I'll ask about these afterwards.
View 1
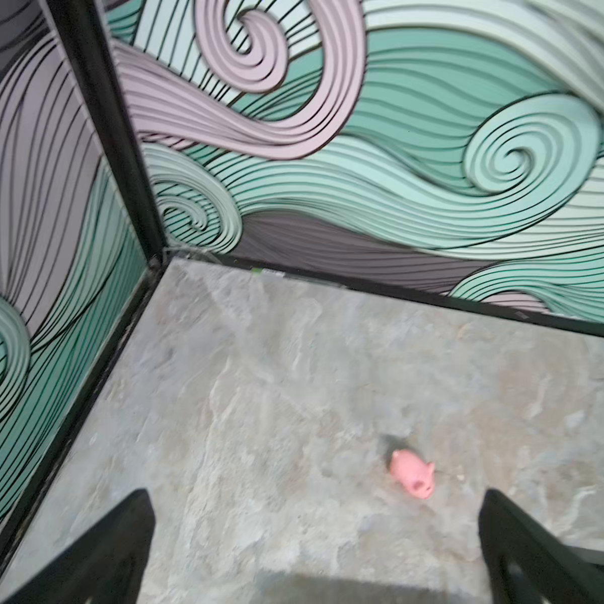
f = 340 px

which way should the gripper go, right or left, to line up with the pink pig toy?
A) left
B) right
B
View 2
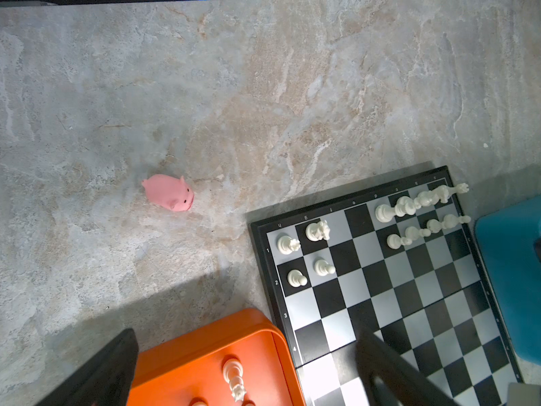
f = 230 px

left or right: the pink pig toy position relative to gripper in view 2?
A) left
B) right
A
